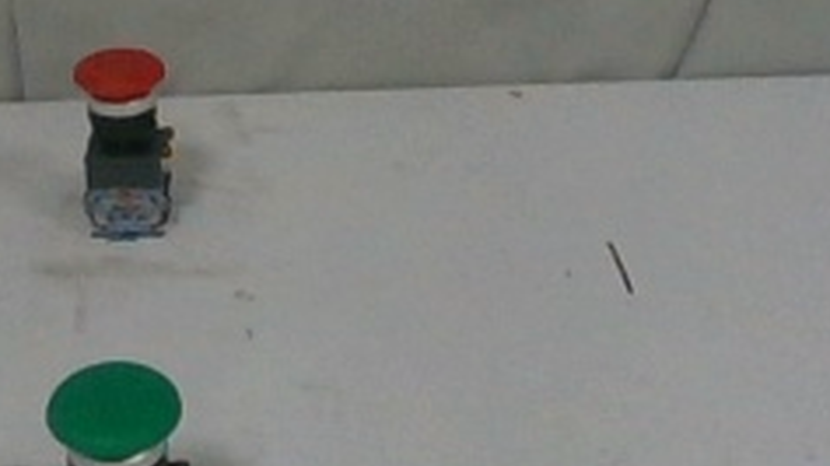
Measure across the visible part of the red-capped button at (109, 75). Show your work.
Physical span ≈ 3.6 cm
Endpoints: (75, 75), (162, 75)
Span in pixels = 162 − 75 = 87 px
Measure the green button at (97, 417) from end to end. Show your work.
Physical span ≈ 3.6 cm
Endpoints: (56, 435), (172, 385)
Span in pixels = √((172 − 56)² + (435 − 385)²) = 126 px
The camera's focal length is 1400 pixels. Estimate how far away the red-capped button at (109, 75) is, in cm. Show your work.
Distance from the camera = focal length × physical span ÷ span in pixels = 1400 × 3.6 ÷ 87 = 57.9 cm
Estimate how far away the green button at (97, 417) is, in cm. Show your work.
Distance from the camera = focal length × physical span ÷ span in pixels = 1400 × 3.6 ÷ 126 = 40.0 cm
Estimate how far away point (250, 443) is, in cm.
49.0
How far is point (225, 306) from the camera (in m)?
0.559
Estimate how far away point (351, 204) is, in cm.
62.1
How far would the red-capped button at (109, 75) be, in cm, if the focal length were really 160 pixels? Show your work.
Distance from the camera = focal length × physical span ÷ span in pixels = 160 × 3.6 ÷ 87 = 6.6 cm
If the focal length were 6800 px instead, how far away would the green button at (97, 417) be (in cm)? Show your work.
Distance from the camera = focal length × physical span ÷ span in pixels = 6800 × 3.6 ÷ 126 = 194.3 cm
